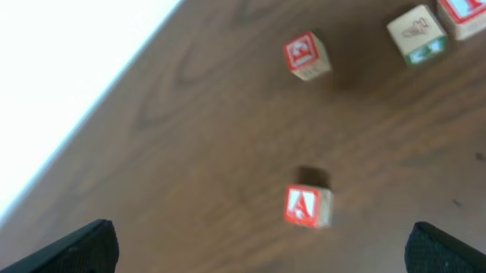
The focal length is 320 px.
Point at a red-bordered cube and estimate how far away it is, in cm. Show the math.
Location: (305, 50)
Opposite edges: (297, 38), (316, 76)
Apparent span = √((316 - 297)² + (76 - 38)²) = 42 px
Actual span ≈ 4.1 cm
Depth = focal length · actual span / apparent span = 320 · 4.1 / 42 = 31.2 cm
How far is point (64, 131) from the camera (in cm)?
56.5
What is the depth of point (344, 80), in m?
0.29
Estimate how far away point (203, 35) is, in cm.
40.0
